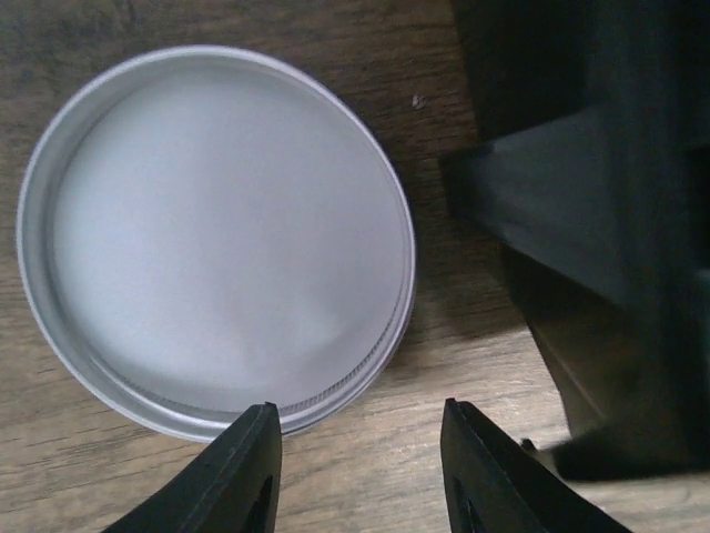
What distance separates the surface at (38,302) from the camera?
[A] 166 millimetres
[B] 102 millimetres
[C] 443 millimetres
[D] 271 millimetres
B
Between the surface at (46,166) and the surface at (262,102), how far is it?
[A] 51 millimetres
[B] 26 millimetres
A
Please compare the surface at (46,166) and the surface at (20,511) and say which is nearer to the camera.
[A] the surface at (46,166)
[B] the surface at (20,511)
A
